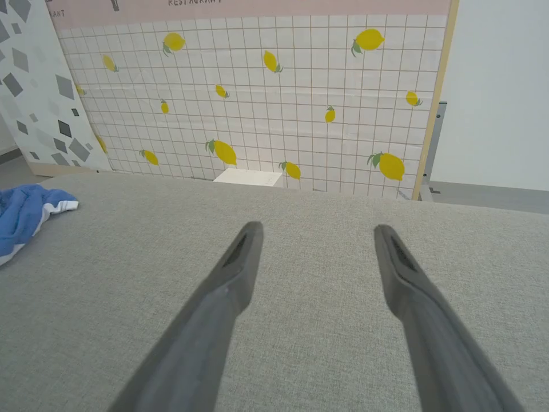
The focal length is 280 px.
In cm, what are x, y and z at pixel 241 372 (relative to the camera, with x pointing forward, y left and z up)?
(21.6, 2.4, -12.5)

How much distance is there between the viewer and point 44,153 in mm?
1424

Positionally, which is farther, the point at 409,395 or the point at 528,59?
the point at 528,59

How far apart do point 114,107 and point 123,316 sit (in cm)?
107.8

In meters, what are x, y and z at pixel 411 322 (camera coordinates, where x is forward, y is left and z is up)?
(0.071, -0.036, -0.031)

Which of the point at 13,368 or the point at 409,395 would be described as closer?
the point at 409,395

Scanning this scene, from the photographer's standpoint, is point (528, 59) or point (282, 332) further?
point (528, 59)

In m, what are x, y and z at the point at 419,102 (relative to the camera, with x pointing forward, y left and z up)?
(0.741, -0.402, 0.289)

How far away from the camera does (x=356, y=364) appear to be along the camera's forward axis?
209 mm

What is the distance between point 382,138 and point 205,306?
86.0 centimetres

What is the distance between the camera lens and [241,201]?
436 millimetres

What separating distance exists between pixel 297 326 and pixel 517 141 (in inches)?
41.32

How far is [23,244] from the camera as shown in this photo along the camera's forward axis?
1.200ft

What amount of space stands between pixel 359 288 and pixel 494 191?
1024 millimetres

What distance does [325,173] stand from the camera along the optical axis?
957 mm

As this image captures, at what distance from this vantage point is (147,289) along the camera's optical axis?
29.5 centimetres

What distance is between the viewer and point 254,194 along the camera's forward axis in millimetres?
453

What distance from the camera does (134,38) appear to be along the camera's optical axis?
94.5 cm

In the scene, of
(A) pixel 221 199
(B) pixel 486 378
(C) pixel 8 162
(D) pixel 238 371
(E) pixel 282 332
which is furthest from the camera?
(C) pixel 8 162

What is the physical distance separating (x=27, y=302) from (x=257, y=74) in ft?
2.55

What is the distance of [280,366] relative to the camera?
0.22 m

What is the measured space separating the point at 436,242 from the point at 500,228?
0.10 metres

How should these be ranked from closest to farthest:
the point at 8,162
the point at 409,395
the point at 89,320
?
the point at 409,395, the point at 89,320, the point at 8,162
